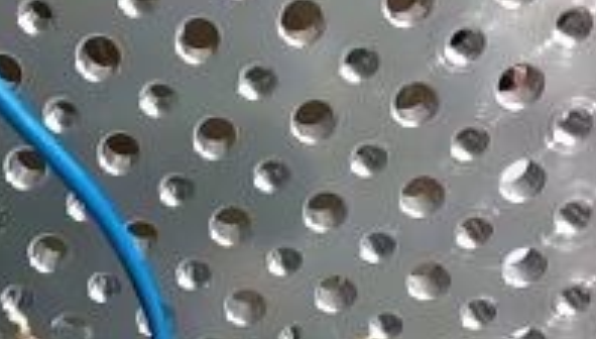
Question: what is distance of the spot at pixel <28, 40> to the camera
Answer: 17.6 cm.

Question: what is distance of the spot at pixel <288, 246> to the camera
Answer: 19.7 cm.

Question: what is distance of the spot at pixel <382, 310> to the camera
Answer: 20.5 cm.

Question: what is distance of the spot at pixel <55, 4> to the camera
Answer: 17.4 cm.

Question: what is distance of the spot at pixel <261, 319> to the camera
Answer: 20.4 cm.

